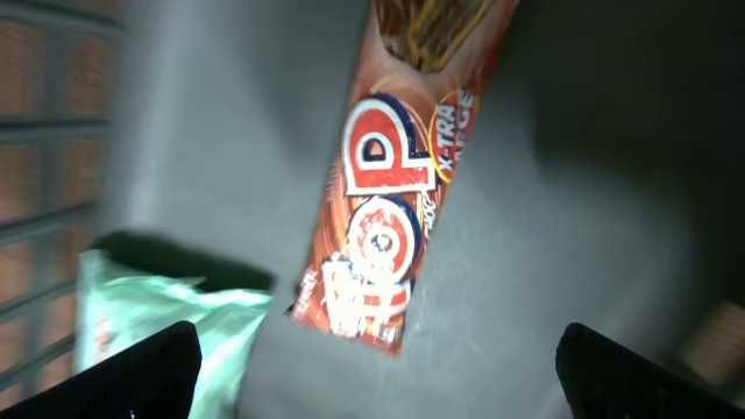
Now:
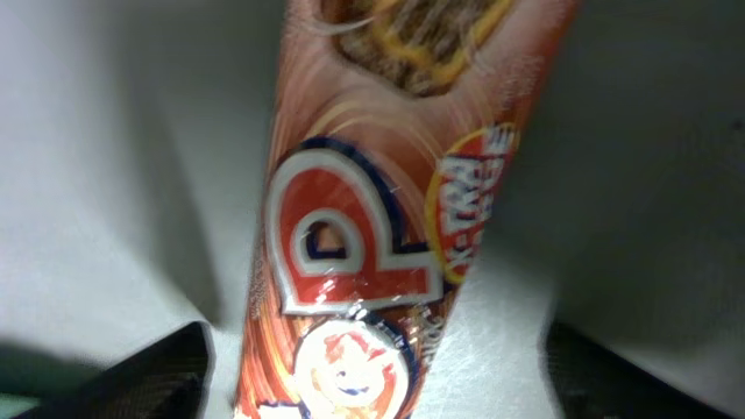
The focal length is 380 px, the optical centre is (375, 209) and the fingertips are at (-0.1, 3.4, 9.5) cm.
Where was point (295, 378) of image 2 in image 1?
[348, 238]
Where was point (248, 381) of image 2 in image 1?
[318, 247]
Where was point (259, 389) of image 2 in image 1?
[325, 250]
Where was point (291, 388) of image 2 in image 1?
[345, 245]
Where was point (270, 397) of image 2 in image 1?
[331, 254]
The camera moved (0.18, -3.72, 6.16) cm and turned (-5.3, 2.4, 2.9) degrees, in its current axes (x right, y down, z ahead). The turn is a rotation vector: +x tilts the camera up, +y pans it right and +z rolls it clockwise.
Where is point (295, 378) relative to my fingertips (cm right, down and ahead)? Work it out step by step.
Match in image 1: (348, 238)
Lens distortion: small
Without the rotation = (348, 238) rotated by (5.3, -2.4, -2.9) degrees = (333, 205)
Disparity in y = 205 − 378 = -173 px
Pixels from centre = 205 − 209 = -4 px
Depth = (focal length × move down − pixels from centre × move ahead) / disparity = (380 × (-3.72) − (-4) × 6.16) / (-173) = (-1413.6 − (-24.64)) / (-173) = -1388.96 / (-173) = 8.0 cm
Right of the camera = (x − centre x) × depth / focal length = (295 − 375) × 8.0 / 380 = -1.7 cm
Down from the camera = (y − centre y) × depth / focal length = (378 − 209) × 8.0 / 380 = 3.6 cm
From the fingertips = (right, down, depth) − fingertips = (-1.7, 3.6, 8.0) − (-0.1, 3.4, 9.5) = (-1.6, 0.2, -1.5) cm
Between the fingers? yes
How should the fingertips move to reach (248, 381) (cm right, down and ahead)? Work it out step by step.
Match in image 1: (318, 247)
Lens distortion: small
Without the rotation = (318, 247) rotated by (5.3, -2.4, -2.9) degrees = (303, 215)
Disparity in y = 215 − 381 = -166 px
Pixels from centre = 215 − 209 = 6 px
Depth = (focal length × move down − pixels from centre × move ahead) / disparity = (380 × (-3.72) − 6 × 6.16) / (-166) = (-1413.6 − 36.96) / (-166) = -1450.56 / (-166) = 8.7 cm
Right of the camera = (x − centre x) × depth / focal length = (248 − 375) × 8.7 / 380 = -2.9 cm
Down from the camera = (y − centre y) × depth / focal length = (381 − 209) × 8.7 / 380 = 3.9 cm
From the fingertips = (right, down, depth) − fingertips = (-2.9, 3.9, 8.7) − (-0.1, 3.4, 9.5) = (-2.8, 0.5, -0.8) cm
Between the fingers? maybe
